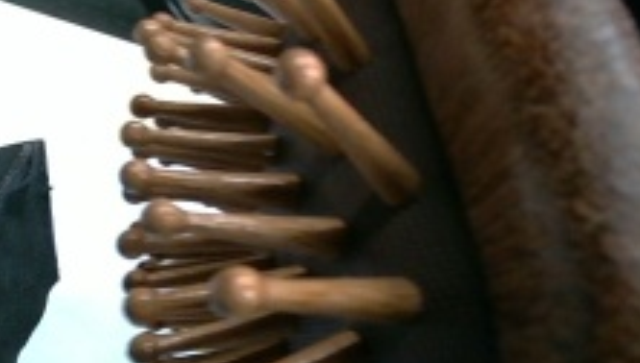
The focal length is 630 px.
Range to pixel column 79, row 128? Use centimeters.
About 28.1 cm.
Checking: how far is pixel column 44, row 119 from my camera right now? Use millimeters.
Roughly 270 mm from the viewpoint.
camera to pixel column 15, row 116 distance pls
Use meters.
The depth is 0.260 m.
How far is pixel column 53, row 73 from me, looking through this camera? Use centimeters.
I'd estimate 29.4 cm.
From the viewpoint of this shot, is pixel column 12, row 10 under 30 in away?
Yes
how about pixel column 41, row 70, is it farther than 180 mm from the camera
Yes
